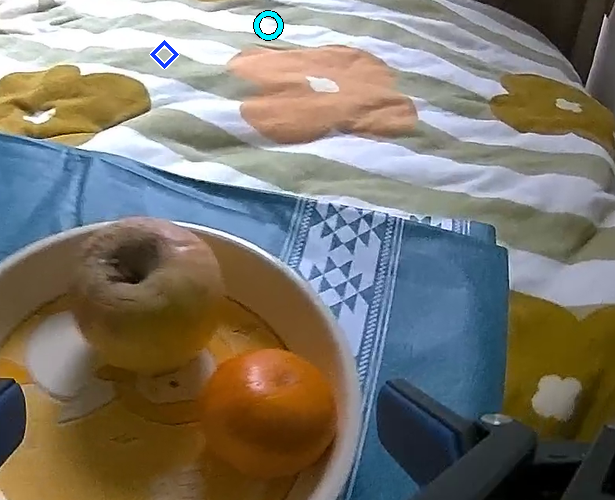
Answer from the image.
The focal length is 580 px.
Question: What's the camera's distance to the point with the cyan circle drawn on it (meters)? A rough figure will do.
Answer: 0.98

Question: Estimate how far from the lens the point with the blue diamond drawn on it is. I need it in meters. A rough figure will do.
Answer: 0.86

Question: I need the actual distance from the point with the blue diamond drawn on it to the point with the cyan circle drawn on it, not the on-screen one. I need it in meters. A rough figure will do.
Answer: 0.21

